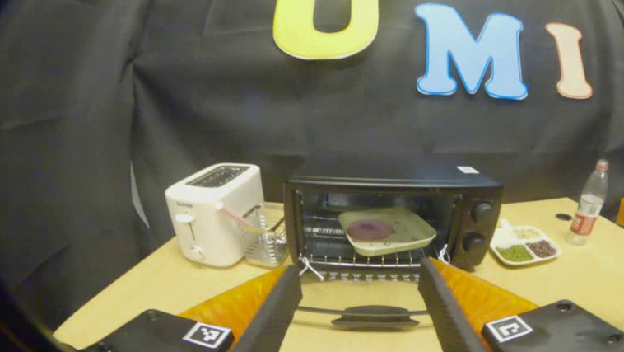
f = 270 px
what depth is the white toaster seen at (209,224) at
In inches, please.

Roughly 16.9 inches from the viewpoint.

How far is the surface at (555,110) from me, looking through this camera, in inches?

It's 21.1 inches away.

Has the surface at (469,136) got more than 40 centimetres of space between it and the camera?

Yes

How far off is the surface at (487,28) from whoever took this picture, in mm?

537 millimetres or so.

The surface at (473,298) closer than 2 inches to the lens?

No

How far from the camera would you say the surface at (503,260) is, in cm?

Roughly 37.8 centimetres from the viewpoint.

